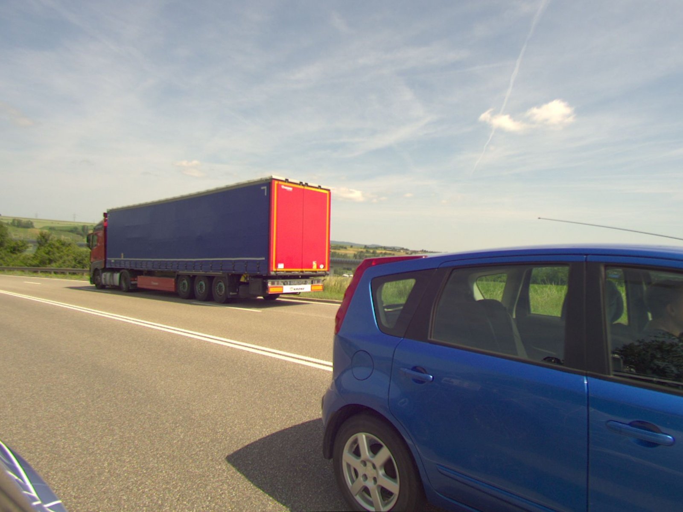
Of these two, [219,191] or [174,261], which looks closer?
[219,191]

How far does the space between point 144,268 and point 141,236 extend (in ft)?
4.63

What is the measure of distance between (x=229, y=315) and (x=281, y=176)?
13.8 feet

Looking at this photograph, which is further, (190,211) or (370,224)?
(190,211)

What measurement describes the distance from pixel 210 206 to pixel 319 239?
5606 mm

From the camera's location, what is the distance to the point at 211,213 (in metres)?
15.3

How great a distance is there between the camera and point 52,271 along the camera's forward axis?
39.8 meters

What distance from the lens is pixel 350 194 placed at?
12752mm

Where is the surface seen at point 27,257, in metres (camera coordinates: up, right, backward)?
(-0.22, -40.38, -56.08)

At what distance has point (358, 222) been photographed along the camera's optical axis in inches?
513

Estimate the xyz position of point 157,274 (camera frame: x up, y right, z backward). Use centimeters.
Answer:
(-81, -819, -1925)

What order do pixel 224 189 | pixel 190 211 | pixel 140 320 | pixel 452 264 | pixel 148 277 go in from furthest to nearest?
pixel 148 277, pixel 190 211, pixel 224 189, pixel 140 320, pixel 452 264

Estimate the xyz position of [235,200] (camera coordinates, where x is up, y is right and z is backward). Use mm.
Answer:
(1797, -3522, -14347)

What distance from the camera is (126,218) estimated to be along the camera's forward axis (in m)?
20.5

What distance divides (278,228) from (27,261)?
57.5m

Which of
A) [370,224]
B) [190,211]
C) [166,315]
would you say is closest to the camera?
[166,315]

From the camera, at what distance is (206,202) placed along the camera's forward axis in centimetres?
1556

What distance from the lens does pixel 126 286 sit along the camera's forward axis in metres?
20.4

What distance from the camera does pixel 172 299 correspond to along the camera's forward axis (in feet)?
57.9

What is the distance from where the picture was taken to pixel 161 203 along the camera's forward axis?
18.1 meters

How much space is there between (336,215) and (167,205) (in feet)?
29.2

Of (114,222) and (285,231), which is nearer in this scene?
(285,231)

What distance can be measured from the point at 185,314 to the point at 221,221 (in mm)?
3826
